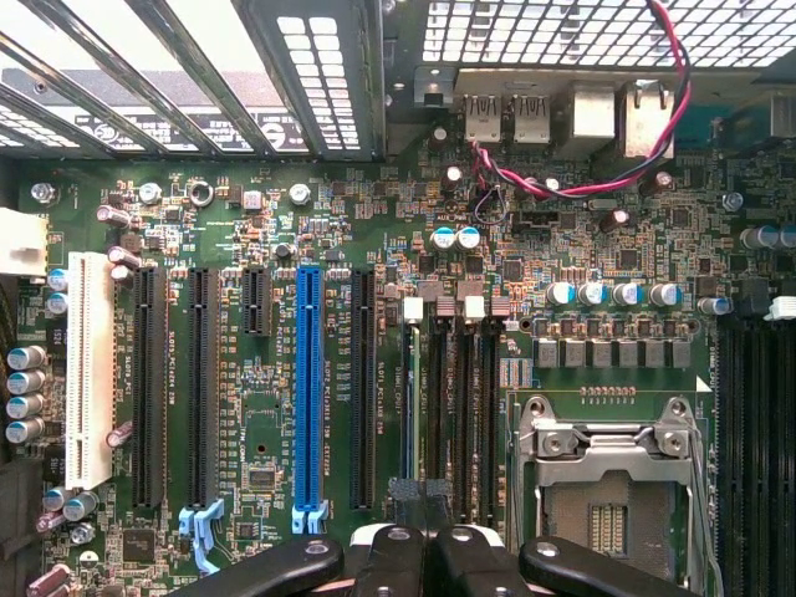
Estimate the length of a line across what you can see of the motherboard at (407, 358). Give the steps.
Physical size ~ 26.7 cm
Edges: (43, 362), (717, 356)
Size in pixels = sqrt((717 - 43)**2 + (362 - 356)**2) = 674 px
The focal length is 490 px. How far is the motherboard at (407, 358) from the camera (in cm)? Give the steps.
Depth = focal length * physical size / size in pixels = 490 * 26.7 / 674 = 19.4 cm
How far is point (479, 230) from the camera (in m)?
0.194
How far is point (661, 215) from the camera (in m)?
0.195
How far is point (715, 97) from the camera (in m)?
0.174
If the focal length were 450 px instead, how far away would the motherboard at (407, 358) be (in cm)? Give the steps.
Depth = focal length * physical size / size in pixels = 450 * 26.7 / 674 = 17.8 cm
